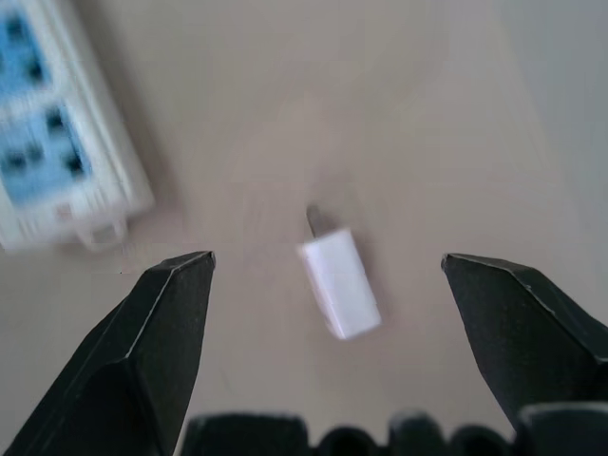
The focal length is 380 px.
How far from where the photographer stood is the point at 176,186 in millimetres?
193

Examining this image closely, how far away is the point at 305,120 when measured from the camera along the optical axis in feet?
0.671

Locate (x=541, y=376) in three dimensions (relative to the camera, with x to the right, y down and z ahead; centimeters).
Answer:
(4.4, 2.7, 6.7)

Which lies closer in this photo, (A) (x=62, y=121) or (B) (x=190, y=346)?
(B) (x=190, y=346)

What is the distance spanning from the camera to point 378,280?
202mm

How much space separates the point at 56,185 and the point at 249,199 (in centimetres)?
8.7

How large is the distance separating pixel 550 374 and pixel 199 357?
0.238ft

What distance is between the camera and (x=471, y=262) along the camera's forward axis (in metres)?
0.090

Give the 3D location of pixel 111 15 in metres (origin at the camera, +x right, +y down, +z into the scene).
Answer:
(-0.096, -0.108, 0.189)

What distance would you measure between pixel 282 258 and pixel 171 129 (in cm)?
8.9

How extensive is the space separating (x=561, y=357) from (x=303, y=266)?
14.4cm

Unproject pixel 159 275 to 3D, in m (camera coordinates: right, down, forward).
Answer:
(-0.028, 0.010, 0.075)

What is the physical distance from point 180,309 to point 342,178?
0.477 feet

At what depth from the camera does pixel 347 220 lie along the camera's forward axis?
20.6 cm

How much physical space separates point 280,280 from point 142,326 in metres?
0.137

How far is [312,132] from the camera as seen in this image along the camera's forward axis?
205 mm

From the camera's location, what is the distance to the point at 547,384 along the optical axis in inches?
2.61

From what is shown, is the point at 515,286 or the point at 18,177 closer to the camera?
the point at 515,286

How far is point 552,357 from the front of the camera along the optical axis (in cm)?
6.5

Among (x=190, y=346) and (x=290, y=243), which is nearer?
(x=190, y=346)

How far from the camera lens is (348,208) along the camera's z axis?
207mm
